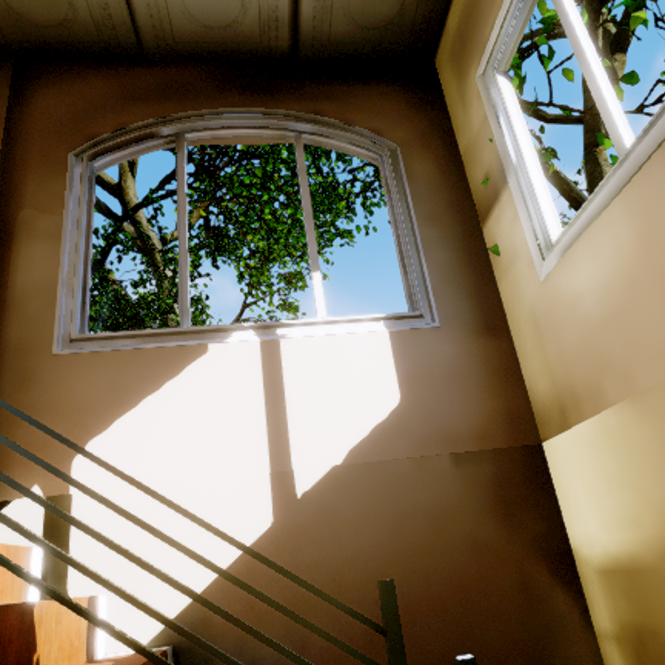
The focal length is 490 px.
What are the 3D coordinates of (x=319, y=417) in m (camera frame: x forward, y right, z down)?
(2.42, -0.06, 0.44)

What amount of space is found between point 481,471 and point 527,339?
2.42 feet

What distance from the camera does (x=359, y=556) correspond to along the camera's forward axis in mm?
2132

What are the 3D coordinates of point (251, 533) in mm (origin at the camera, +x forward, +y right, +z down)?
(2139, -366, 919)

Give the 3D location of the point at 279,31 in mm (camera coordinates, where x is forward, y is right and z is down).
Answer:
(3424, -341, -1904)

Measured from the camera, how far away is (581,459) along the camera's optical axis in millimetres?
2153

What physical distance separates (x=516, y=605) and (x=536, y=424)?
2.92ft

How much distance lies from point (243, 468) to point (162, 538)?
1.03m

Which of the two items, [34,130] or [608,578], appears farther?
[34,130]

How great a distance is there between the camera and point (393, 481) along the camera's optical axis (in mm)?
2307

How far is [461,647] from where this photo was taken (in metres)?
1.99

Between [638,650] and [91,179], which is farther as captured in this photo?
[91,179]

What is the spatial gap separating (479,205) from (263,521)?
2219 millimetres

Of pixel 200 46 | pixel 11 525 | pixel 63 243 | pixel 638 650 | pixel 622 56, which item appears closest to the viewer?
pixel 11 525

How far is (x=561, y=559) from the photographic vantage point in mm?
2200

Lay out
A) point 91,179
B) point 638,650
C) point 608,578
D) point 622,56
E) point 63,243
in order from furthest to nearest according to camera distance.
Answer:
point 622,56, point 91,179, point 63,243, point 608,578, point 638,650

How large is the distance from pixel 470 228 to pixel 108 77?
2492 millimetres

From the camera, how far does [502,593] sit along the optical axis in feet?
6.92

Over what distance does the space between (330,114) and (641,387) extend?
2.53 meters

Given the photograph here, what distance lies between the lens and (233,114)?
10.9 ft

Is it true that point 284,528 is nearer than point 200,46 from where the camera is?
Yes

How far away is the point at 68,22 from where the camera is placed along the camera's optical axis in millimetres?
3212

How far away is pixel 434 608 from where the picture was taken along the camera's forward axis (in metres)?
2.05
